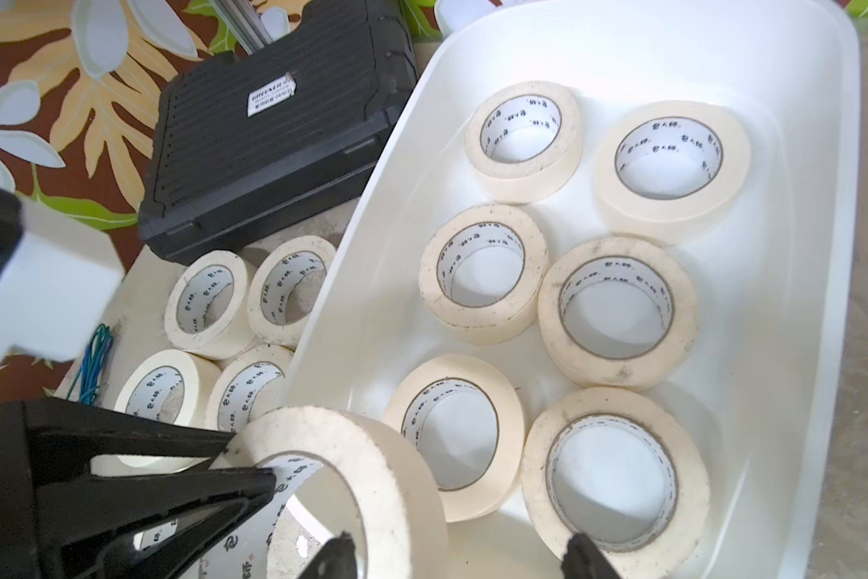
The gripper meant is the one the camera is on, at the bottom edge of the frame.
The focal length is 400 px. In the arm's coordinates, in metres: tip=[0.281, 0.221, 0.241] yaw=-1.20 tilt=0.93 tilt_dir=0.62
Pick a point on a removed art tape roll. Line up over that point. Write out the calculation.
Removed art tape roll: at (450, 375)
Spot straight below the gripper: (544, 539)
Error right in the image ~ -0.066 m
Error up in the image ~ 0.110 m
Image right, in the arm's axes = (cos(yaw), sin(yaw)) = (cos(-1.20), sin(-1.20)) = (0.362, -0.932)
Image up, in the arm's axes = (-sin(yaw), cos(yaw)) = (0.932, 0.362)
Move = error right * image right + error up * image up = -0.066 * (0.362, -0.932) + 0.110 * (0.932, 0.362) = (0.079, 0.101) m
Target = tip + move = (0.281, 0.221) + (0.079, 0.101) = (0.360, 0.322) m
Distance to move = sqrt(0.079**2 + 0.101**2) = 0.128 m
Lined up before the move (within 0.02 m)? 0.128 >= 0.02, so no
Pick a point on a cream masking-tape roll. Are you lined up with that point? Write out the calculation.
Cream masking-tape roll: at (525, 127)
Spot straight below the gripper: (544, 539)
Error right in the image ~ 0.007 m (measured parallel to the ground, though from here the point appears left of the landing spot)
Error up in the image ~ 0.376 m
Image right, in the arm's axes = (cos(yaw), sin(yaw)) = (cos(-1.20), sin(-1.20)) = (0.362, -0.932)
Image up, in the arm's axes = (-sin(yaw), cos(yaw)) = (0.932, 0.362)
Move = error right * image right + error up * image up = 0.007 * (0.362, -0.932) + 0.376 * (0.932, 0.362) = (0.353, 0.130) m
Target = tip + move = (0.281, 0.221) + (0.353, 0.130) = (0.634, 0.351) m
Distance to move = sqrt(0.353**2 + 0.130**2) = 0.376 m
Lined up (within 0.02 m)? 0.376 >= 0.02, so no
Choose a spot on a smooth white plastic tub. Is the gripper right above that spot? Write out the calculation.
Smooth white plastic tub: at (753, 48)
Spot straight below the gripper: (544, 539)
Error right in the image ~ 0.196 m
Error up in the image ~ 0.337 m
Image right, in the arm's axes = (cos(yaw), sin(yaw)) = (cos(-1.20), sin(-1.20)) = (0.362, -0.932)
Image up, in the arm's axes = (-sin(yaw), cos(yaw)) = (0.932, 0.362)
Move = error right * image right + error up * image up = 0.196 * (0.362, -0.932) + 0.337 * (0.932, 0.362) = (0.385, -0.061) m
Target = tip + move = (0.281, 0.221) + (0.385, -0.061) = (0.666, 0.160) m
Distance to move = sqrt(0.385**2 + (-0.061)**2) = 0.390 m
Lined up (within 0.02 m)? 0.390 >= 0.02, so no
